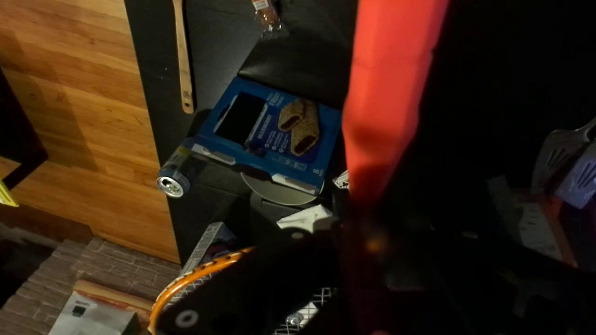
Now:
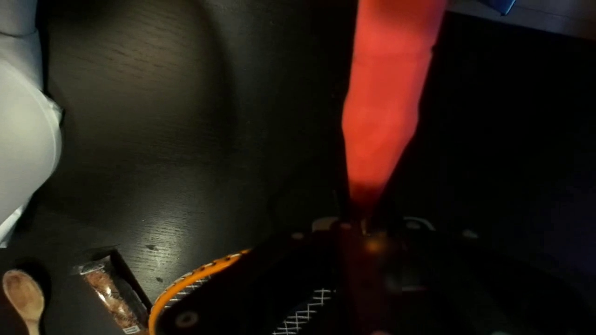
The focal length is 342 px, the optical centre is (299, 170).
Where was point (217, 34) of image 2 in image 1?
out of view
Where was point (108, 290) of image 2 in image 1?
out of view
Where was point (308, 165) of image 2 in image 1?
out of view
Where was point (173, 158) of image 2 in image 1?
out of view
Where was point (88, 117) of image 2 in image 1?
out of view
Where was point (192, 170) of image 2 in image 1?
out of view
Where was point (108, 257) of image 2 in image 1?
out of view
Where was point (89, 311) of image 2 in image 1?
out of view
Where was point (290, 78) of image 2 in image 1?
out of view
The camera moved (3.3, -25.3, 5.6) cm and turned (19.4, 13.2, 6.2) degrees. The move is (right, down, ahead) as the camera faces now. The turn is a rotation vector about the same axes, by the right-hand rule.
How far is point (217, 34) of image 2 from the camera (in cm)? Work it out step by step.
In image 1: out of view, so can't triangulate
Estimated depth ~ 31.9 cm
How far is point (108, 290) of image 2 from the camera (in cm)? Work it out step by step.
In image 1: out of view, so can't triangulate
Estimated depth ~ 41.4 cm
